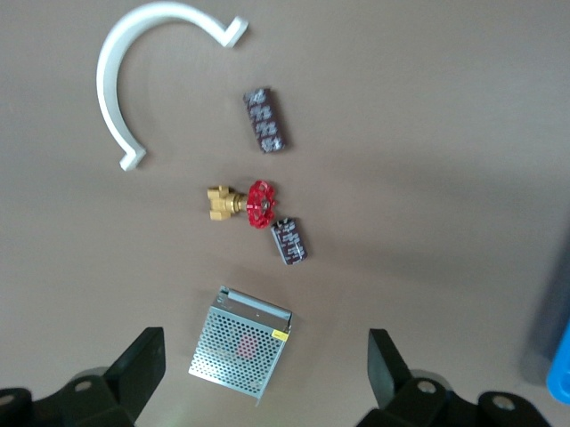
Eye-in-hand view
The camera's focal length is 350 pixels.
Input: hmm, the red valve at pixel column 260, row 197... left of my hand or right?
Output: Left
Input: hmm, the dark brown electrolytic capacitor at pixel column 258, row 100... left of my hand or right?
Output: Left
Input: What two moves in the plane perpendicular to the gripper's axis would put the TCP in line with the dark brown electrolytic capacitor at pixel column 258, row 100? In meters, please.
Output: Left by 0.019 m, then up by 0.161 m
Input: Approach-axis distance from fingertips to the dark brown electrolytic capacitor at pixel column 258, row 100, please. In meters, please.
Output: 0.188 m
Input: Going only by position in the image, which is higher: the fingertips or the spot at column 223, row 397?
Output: The fingertips
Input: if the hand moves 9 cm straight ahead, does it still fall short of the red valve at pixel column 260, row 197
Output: Yes
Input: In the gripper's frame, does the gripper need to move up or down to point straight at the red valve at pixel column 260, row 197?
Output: Up
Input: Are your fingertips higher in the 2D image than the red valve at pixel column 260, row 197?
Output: No
